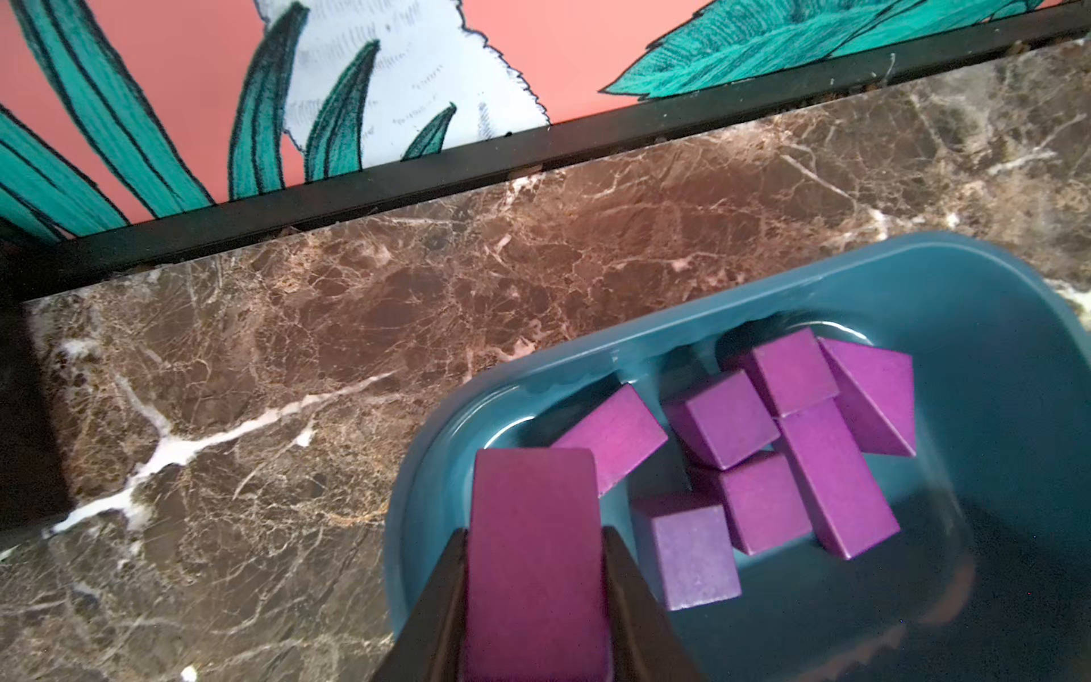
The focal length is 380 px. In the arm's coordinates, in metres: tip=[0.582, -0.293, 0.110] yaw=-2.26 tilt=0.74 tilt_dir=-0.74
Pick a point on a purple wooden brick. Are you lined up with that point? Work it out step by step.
Purple wooden brick: at (566, 640)
Where the gripper would land if lowered vertically: (536, 547)
Error right in the image ~ 0.005 m
Error up in the image ~ -0.010 m
Image right, in the arm's axes = (cos(yaw), sin(yaw)) = (cos(-2.26), sin(-2.26)) = (-0.636, -0.772)
Image up, in the arm's axes = (-sin(yaw), cos(yaw)) = (0.772, -0.636)
Move = error right * image right + error up * image up = 0.005 * (-0.636, -0.772) + (-0.010) * (0.772, -0.636) = (-0.011, 0.003) m
New position = tip + move = (0.582, -0.293) + (-0.011, 0.003) = (0.571, -0.290) m
Distance to move = sqrt((-0.011)**2 + 0.003**2) = 0.011 m
Lined up (within 0.02 m)? 0.011 < 0.02, so yes
